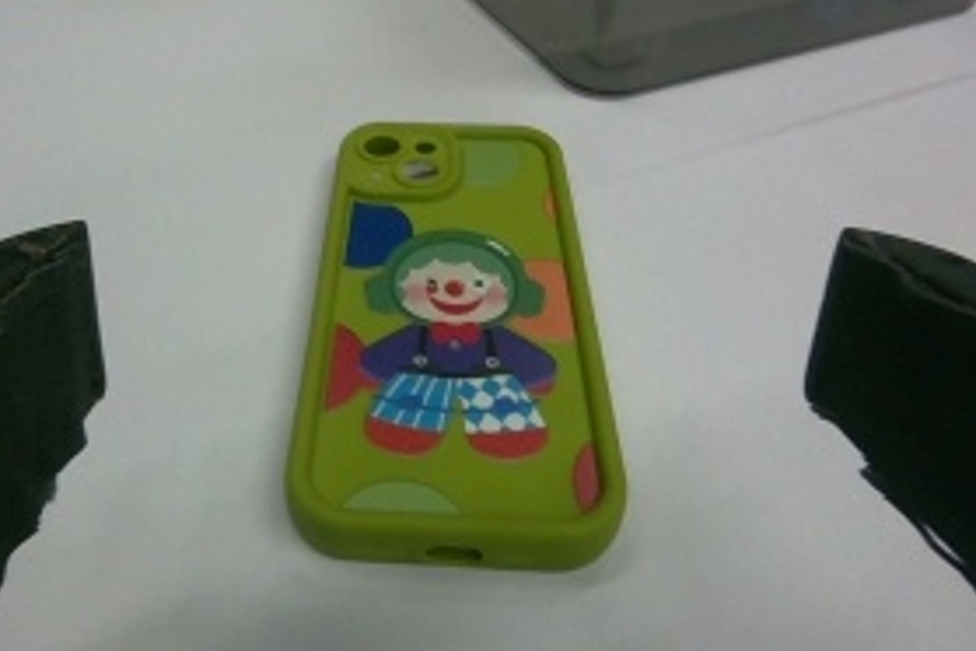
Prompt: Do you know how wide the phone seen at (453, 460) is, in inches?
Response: The phone seen at (453, 460): about 2.9 in.

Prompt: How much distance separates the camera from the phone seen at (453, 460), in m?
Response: Approximately 0.172 m.

